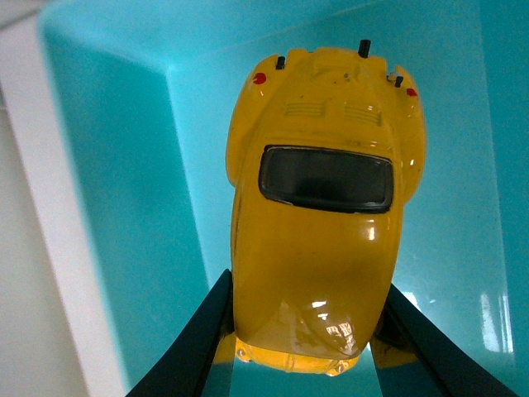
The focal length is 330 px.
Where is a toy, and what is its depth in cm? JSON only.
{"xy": [326, 152], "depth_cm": 6.2}
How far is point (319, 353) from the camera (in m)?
0.07
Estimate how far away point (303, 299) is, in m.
0.07
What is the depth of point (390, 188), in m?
0.06
